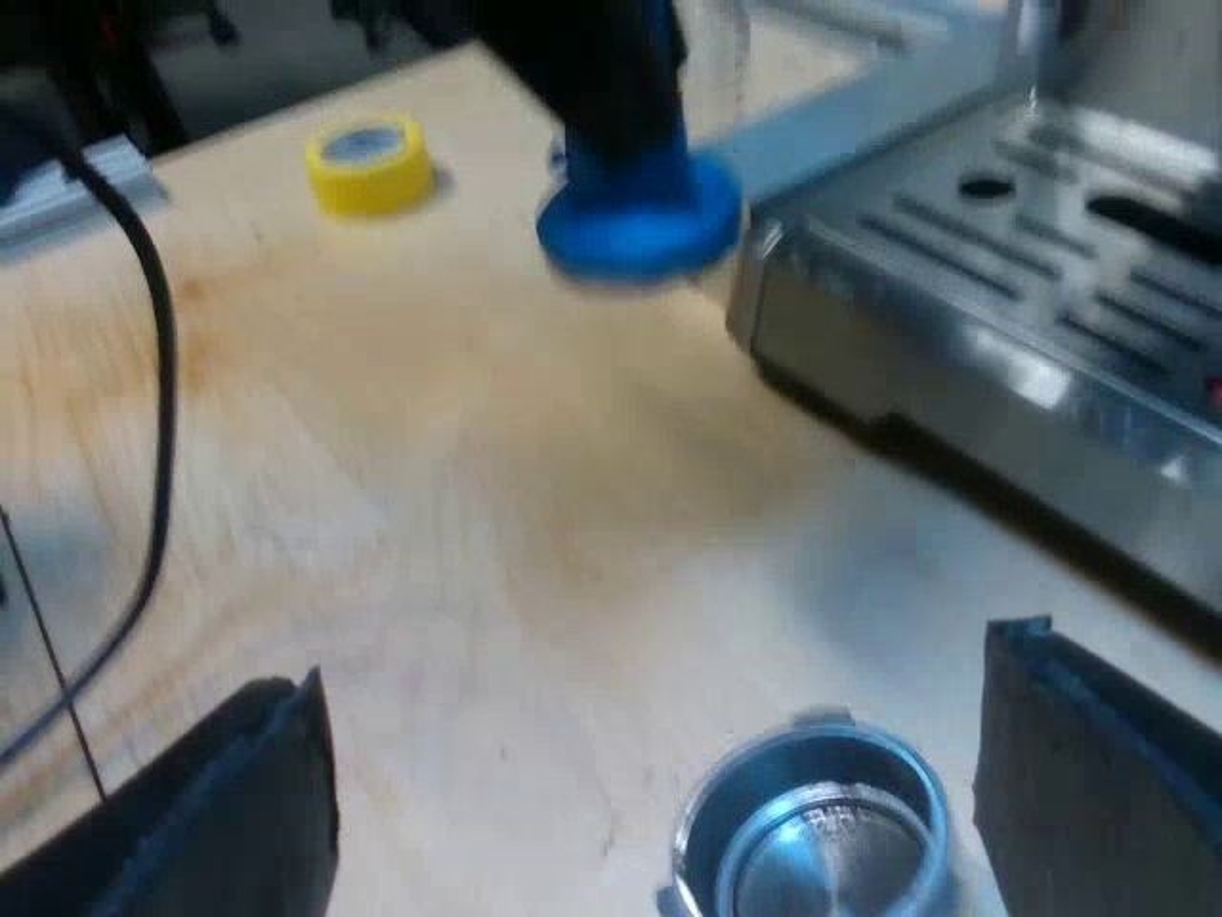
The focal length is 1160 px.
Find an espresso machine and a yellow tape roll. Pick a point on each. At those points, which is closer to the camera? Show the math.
Espresso machine: pixel (982, 256), depth ≈ 35.9 cm
Yellow tape roll: pixel (371, 167), depth ≈ 52.9 cm
Compare the depths: 35.9 < 52.9
Closer: espresso machine
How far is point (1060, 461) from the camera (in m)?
0.313
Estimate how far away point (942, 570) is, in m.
0.343
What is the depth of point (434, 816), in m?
0.302
